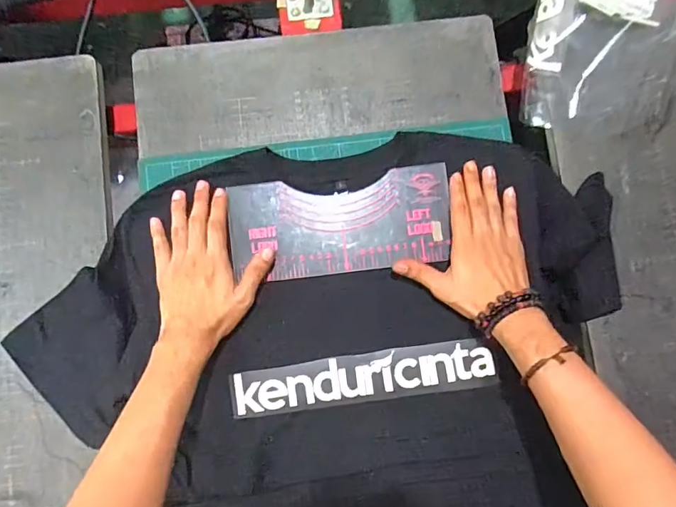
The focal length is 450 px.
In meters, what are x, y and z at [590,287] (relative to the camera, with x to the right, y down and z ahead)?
(0.299, 0.041, 0.537)

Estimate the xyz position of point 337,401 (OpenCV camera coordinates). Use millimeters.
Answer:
(-1, 165, 505)

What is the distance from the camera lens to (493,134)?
547 mm

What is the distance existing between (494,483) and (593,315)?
0.738 ft

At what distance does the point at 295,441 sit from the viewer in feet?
1.63

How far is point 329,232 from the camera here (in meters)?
0.53

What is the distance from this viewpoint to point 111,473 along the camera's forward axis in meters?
0.37

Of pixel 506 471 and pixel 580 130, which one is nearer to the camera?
pixel 506 471

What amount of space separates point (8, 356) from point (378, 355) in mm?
426

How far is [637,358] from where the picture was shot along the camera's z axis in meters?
0.53

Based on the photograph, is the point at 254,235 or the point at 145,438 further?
the point at 254,235

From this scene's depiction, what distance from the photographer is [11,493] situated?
19.48 inches

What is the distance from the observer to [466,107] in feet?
1.81

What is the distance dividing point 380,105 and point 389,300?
0.776 feet

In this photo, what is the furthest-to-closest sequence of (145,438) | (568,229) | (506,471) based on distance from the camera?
(568,229), (506,471), (145,438)

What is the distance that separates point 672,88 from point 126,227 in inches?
26.49

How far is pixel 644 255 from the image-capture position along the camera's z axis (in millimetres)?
539

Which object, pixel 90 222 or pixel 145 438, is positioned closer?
pixel 145 438

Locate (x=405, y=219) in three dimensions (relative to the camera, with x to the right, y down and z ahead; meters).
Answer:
(0.079, -0.040, 0.528)

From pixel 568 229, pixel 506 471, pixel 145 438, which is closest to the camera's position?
pixel 145 438

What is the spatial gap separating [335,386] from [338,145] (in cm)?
28.2

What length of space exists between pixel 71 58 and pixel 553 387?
65.2 centimetres

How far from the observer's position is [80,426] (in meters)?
0.50
